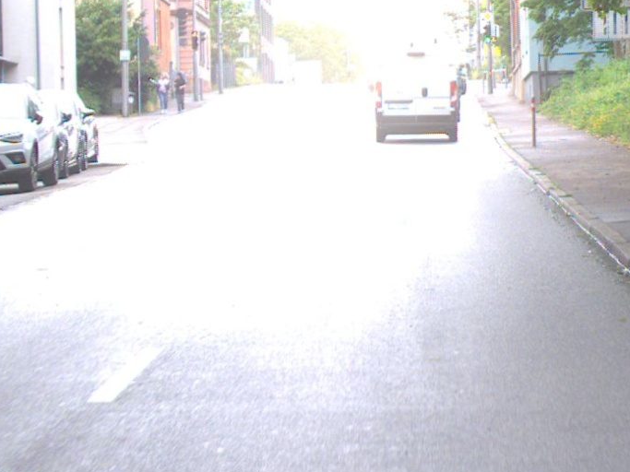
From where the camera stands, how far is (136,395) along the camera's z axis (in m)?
15.6

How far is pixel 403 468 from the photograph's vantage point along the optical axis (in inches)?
505

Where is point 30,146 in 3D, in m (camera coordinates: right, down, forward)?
(-4.05, -1.28, 45.31)

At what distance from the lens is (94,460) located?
1295 cm

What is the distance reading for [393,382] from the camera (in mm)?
16326

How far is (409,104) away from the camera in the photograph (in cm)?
7660

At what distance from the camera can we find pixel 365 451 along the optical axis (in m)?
13.4

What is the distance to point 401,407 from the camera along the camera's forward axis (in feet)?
49.0

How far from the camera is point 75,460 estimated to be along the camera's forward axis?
13.2m

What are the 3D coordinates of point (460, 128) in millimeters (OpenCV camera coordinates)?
(3577, -2609, 77376)

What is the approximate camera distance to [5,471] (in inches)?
508

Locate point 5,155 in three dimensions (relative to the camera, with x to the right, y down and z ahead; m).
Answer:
(-4.03, -1.05, 41.51)
